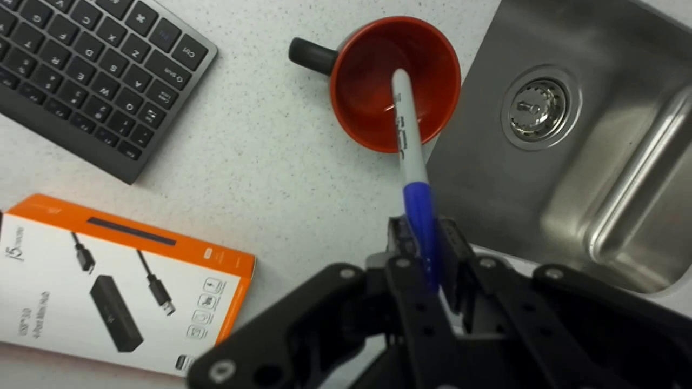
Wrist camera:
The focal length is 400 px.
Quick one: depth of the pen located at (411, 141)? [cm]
19.4 centimetres
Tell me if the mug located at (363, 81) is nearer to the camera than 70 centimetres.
yes
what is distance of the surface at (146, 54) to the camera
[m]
0.303 metres
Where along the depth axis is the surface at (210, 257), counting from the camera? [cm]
36.2 centimetres
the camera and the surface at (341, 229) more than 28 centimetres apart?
yes
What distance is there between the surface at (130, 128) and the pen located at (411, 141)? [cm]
23.8 centimetres
